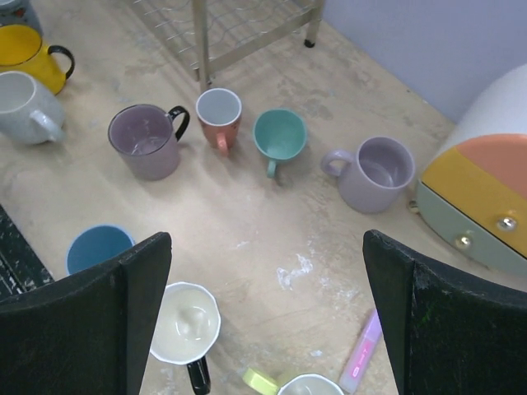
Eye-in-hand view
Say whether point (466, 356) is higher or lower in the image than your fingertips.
lower

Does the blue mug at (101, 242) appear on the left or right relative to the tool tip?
left

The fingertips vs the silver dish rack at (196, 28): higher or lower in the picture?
lower

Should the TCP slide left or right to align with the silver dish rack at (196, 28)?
left

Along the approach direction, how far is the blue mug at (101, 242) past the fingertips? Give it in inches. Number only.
5.3

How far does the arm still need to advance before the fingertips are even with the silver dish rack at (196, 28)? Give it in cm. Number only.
38.7

